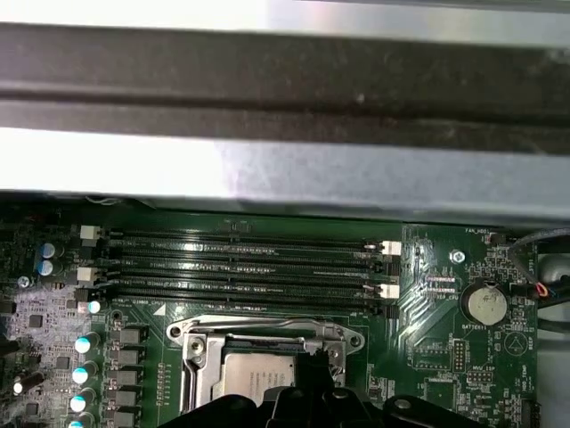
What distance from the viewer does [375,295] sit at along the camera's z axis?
0.177 meters

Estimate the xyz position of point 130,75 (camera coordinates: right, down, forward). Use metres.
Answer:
(-0.017, -0.016, 0.038)

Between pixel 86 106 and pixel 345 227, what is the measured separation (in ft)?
0.515

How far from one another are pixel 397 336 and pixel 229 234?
0.103 metres

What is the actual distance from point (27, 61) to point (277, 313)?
162 mm

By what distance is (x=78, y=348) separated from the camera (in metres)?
0.176

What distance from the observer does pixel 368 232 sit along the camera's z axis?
0.185 meters

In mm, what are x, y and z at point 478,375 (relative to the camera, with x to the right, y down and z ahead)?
(102, 82, 182)

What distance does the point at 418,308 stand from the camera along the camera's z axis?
0.185m

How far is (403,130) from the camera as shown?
0.039 m

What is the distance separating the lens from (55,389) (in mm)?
183

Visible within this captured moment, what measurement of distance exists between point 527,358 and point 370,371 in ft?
0.273

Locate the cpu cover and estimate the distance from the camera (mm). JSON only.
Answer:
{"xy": [205, 343], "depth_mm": 179}

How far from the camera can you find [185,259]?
18.5 centimetres

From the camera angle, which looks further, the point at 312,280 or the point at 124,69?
the point at 312,280

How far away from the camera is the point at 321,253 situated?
0.184 meters

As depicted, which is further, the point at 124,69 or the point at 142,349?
the point at 142,349

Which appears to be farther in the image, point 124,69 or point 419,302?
point 419,302
